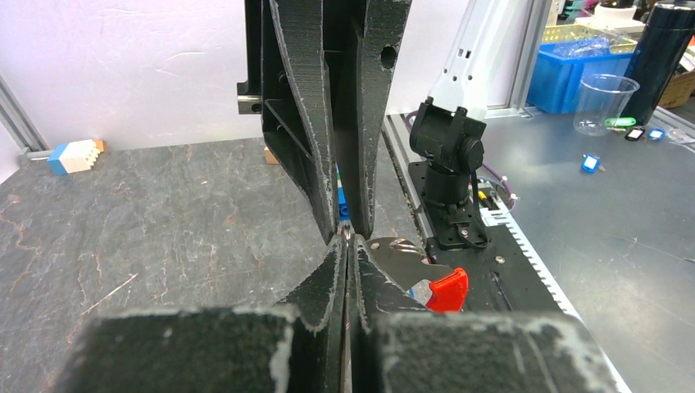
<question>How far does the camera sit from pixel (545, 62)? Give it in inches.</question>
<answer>About 27.8 in</answer>
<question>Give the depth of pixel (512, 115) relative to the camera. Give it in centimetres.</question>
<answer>About 74.5 cm</answer>
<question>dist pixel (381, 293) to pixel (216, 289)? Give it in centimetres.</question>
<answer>About 38.8 cm</answer>
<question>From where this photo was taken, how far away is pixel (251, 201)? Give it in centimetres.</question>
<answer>About 55.5 cm</answer>
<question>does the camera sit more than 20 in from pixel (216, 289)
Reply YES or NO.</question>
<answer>NO</answer>
